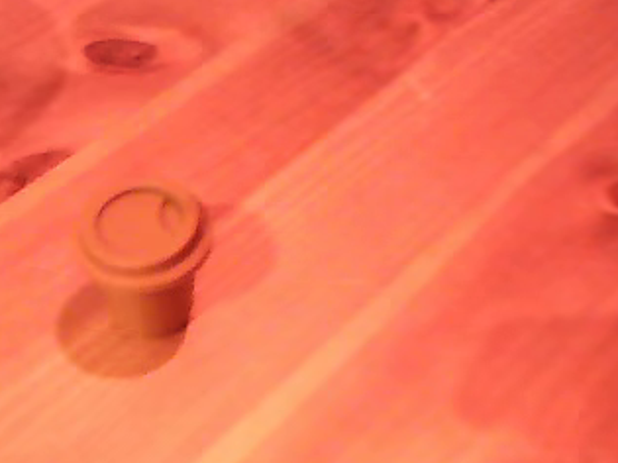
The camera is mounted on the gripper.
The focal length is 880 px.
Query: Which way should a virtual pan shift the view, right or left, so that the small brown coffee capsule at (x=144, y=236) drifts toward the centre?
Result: left
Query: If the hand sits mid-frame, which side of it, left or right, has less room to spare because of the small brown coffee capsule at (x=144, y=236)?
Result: left
